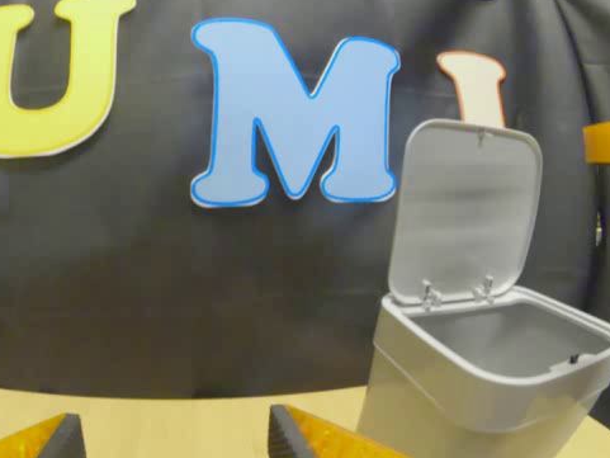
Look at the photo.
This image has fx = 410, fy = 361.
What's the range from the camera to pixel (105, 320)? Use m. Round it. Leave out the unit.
0.59

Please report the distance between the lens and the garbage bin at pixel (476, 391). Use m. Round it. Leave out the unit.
0.26

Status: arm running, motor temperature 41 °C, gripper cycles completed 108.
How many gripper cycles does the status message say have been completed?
108 cycles

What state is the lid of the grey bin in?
Open, standing upright

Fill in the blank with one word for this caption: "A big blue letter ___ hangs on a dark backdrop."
M

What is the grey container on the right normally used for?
It is normally used for holding rubbish until it is thrown out.

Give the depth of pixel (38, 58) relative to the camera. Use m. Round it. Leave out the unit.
0.51

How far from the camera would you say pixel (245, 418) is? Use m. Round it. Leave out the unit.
0.62

